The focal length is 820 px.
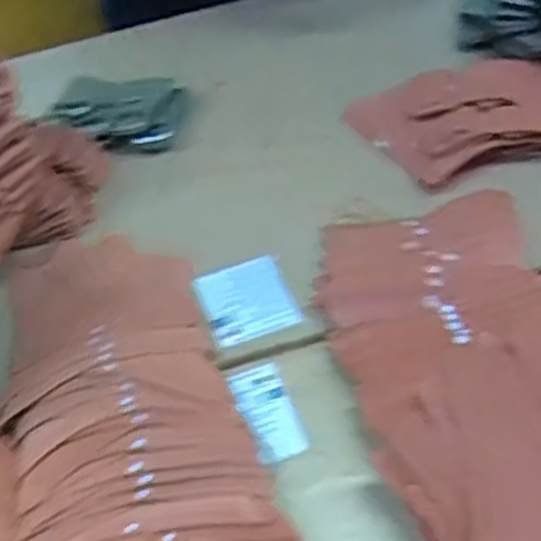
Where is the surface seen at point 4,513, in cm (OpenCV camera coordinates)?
(-18.0, 16.4, 54.6)

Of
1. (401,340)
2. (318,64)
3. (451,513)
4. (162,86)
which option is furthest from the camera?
(318,64)

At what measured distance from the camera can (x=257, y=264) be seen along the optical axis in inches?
28.63

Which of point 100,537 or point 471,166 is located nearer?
point 100,537

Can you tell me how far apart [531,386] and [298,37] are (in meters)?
0.538

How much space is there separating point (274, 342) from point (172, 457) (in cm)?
14.8

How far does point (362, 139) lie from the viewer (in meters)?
0.819

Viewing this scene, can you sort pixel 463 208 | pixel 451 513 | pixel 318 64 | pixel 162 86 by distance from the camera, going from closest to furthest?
pixel 451 513
pixel 463 208
pixel 162 86
pixel 318 64

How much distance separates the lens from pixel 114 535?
1.730 feet

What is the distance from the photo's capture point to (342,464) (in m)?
0.606

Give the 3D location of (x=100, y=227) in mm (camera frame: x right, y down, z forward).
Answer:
(-166, -42, 799)

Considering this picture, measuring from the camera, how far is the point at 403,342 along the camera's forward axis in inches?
24.61

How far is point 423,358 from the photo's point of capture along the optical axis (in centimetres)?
60.2

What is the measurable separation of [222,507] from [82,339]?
0.190 meters

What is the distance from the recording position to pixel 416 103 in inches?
31.66

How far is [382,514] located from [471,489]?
82 mm

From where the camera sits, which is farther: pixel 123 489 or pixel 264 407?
pixel 264 407

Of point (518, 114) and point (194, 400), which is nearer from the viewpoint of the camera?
point (194, 400)

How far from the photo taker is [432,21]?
0.933 m

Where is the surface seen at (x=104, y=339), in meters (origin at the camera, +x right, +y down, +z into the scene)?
(-0.131, 0.054, 0.641)

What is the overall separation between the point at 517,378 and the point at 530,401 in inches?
0.74

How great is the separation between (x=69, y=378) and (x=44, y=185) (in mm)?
218

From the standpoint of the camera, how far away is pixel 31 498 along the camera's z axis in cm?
55.1
